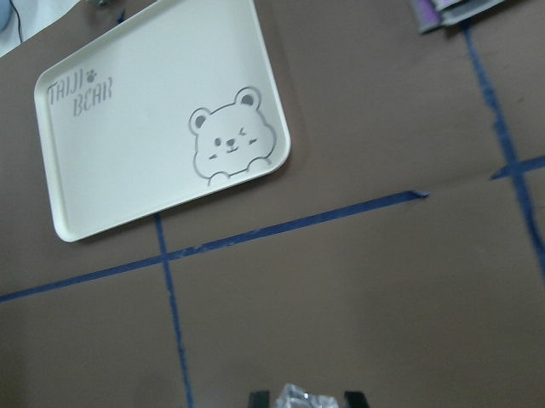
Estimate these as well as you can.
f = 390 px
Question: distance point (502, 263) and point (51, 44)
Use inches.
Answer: about 26.8 in

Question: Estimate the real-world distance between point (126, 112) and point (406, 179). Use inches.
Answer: about 14.9 in

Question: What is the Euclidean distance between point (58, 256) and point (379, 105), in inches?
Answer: about 19.5 in

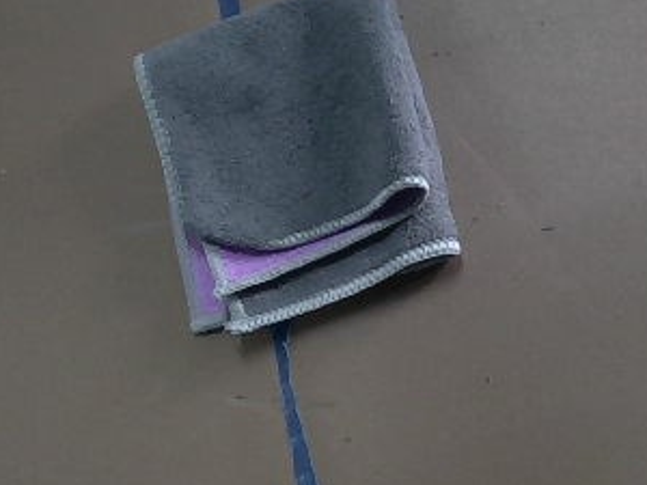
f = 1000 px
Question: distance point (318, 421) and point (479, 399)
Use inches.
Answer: about 2.6 in

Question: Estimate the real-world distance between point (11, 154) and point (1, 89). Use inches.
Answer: about 1.4 in

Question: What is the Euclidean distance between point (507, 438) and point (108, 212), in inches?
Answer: about 8.1 in

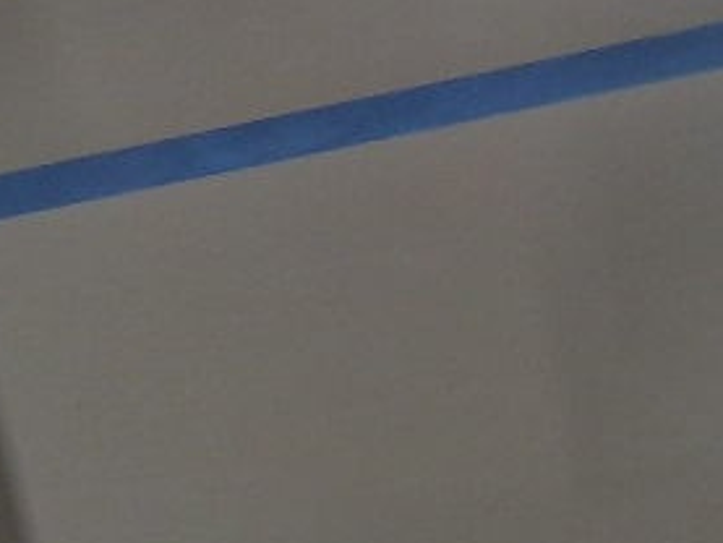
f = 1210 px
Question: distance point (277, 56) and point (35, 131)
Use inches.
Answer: about 2.2 in

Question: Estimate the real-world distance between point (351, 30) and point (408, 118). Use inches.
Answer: about 0.9 in

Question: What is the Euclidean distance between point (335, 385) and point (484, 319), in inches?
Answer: about 1.3 in

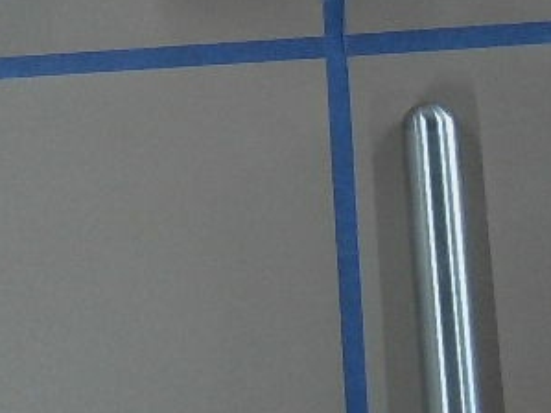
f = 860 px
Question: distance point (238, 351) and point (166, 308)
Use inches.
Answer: about 1.5 in

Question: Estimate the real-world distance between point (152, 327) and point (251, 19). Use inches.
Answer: about 5.8 in

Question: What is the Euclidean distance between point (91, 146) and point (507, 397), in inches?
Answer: about 8.5 in

